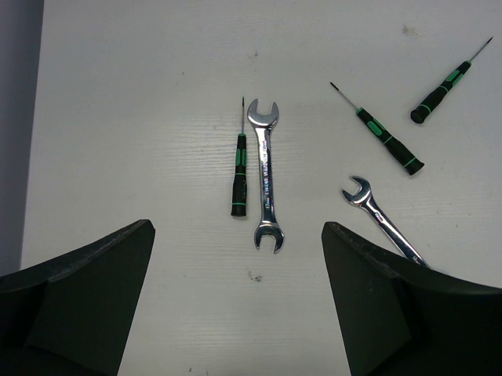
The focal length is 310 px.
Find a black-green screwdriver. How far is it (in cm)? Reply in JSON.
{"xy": [238, 176], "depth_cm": 34.8}
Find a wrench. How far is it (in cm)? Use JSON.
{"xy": [265, 176], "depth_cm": 35.5}
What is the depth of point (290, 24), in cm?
38.4
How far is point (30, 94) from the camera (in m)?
0.406
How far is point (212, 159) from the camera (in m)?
0.365
